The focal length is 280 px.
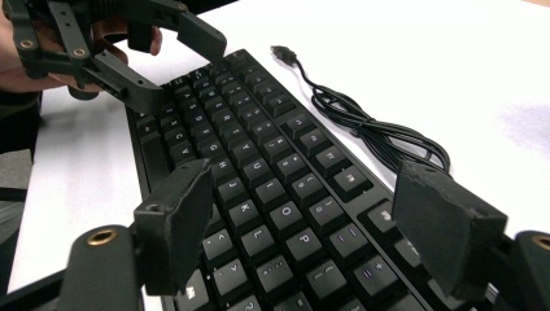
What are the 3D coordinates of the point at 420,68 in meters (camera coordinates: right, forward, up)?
(0.128, 0.245, 0.077)

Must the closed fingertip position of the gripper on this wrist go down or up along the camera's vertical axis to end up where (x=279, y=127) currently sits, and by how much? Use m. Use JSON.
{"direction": "up", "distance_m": 0.026}

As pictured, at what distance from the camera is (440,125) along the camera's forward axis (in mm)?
199

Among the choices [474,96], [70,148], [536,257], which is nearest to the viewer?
[536,257]

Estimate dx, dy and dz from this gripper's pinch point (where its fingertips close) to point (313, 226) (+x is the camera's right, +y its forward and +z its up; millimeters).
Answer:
(11, 34, -30)

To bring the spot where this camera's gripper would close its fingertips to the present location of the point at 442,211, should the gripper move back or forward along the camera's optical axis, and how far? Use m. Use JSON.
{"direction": "back", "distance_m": 0.041}

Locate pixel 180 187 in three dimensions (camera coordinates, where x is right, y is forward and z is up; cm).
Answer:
(-2.4, 7.3, -0.8)

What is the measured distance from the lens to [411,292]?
0.382 ft

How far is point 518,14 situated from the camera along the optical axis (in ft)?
0.901

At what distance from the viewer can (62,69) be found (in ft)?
0.528

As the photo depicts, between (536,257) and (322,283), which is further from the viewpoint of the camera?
(322,283)

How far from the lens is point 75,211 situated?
0.203 metres

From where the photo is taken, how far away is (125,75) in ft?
0.514

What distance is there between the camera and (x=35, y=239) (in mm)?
193

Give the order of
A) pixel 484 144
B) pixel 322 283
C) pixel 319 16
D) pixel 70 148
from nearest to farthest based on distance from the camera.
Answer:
pixel 322 283 < pixel 484 144 < pixel 70 148 < pixel 319 16

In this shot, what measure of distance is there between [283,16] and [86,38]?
248 millimetres

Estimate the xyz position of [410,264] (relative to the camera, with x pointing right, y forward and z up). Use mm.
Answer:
(58, 121, -47)

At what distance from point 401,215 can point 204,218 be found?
0.204 ft

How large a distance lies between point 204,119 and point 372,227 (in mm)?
145

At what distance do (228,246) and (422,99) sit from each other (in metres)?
0.182

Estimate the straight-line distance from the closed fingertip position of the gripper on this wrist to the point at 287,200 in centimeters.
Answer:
5.1

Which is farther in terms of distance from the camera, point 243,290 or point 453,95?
point 453,95

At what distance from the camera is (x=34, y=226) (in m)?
0.201

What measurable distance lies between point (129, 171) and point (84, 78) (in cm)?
8.2

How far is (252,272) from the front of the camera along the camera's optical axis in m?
0.137

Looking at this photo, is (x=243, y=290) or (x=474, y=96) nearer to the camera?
(x=243, y=290)

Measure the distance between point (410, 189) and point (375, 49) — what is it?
23.0 centimetres
